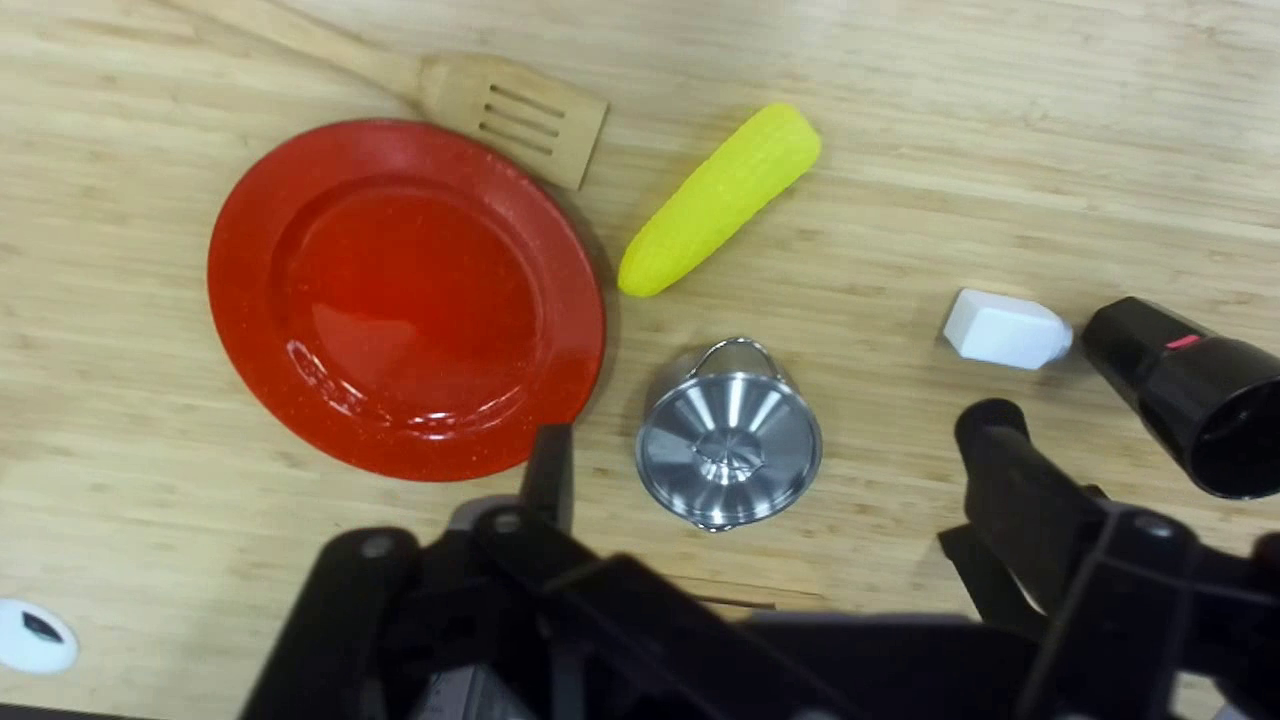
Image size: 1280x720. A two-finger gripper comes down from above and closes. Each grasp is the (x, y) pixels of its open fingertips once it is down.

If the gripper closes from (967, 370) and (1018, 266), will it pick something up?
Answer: Yes

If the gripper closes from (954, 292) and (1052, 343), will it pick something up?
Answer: No

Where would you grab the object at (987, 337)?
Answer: [[975, 370], [1014, 266]]

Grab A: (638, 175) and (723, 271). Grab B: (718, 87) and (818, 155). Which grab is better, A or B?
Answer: A

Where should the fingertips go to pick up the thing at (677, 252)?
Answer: [[670, 166], [739, 237]]

